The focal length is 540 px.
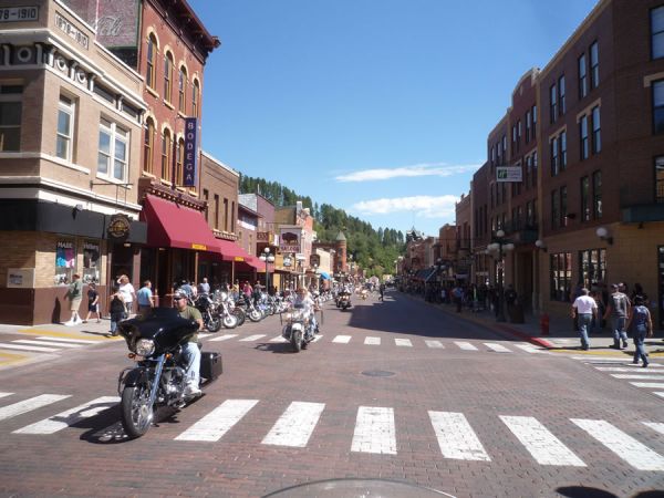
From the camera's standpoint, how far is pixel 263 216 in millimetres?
52312

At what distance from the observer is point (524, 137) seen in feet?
119

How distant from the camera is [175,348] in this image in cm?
745

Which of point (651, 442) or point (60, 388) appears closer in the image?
point (651, 442)

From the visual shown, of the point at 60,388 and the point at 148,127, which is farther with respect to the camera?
the point at 148,127

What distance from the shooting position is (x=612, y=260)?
22328mm

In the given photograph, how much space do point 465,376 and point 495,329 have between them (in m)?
13.3

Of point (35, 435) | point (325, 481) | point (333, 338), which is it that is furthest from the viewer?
point (333, 338)

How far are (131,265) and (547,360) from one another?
17470mm

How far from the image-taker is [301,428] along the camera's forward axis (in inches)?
277

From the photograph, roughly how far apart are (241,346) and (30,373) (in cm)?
576

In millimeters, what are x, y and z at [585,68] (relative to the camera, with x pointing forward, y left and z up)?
(25578, -12123, 8637)

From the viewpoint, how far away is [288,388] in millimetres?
9570

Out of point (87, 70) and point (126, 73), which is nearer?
point (87, 70)

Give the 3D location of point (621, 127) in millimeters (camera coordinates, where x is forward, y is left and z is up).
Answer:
(21953, -11856, 4964)

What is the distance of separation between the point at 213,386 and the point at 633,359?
11036 mm

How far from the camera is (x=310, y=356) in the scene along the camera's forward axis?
45.0ft

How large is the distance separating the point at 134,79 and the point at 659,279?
23.5 metres

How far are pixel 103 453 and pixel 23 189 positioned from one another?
14.1m

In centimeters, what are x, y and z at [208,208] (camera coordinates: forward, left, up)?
(3347, 771, 252)

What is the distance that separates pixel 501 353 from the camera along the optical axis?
51.2ft

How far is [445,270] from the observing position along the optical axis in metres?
65.9

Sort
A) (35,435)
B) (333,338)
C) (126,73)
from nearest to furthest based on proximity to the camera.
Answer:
(35,435) → (333,338) → (126,73)
